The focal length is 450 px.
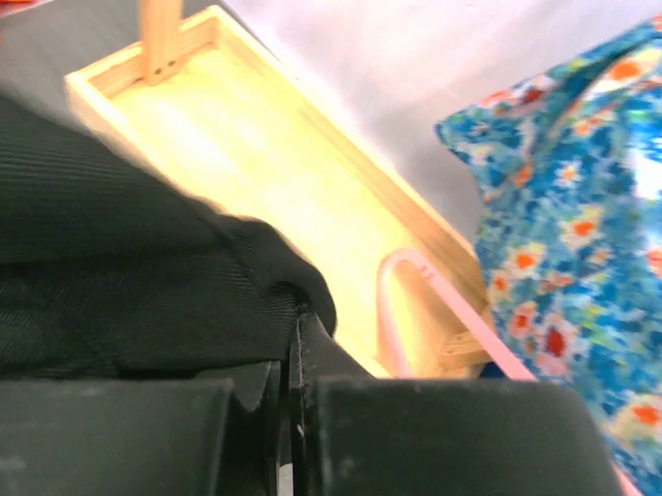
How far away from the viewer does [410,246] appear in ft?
2.08

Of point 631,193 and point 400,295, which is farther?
point 400,295

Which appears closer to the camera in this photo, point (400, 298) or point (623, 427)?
point (623, 427)

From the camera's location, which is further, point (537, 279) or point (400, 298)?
point (400, 298)

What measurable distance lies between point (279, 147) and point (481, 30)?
0.28 metres

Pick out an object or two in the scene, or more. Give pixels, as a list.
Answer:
- ribbed cloth (48, 258)

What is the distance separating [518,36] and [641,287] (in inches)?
11.95

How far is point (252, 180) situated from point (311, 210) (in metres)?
0.09

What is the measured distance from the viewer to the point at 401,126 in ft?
2.09

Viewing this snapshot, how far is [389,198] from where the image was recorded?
24.79 inches

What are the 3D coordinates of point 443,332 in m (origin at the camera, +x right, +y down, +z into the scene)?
(0.146, 0.111, 0.602)

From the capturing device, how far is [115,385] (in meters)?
0.03

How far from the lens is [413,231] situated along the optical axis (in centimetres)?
64.0

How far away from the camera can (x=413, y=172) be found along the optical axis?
2.201 ft

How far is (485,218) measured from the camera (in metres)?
0.46

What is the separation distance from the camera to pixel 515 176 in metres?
0.44

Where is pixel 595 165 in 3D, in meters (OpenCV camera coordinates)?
(0.199, -0.062, 0.354)

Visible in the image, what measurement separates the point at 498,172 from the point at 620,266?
0.570 ft
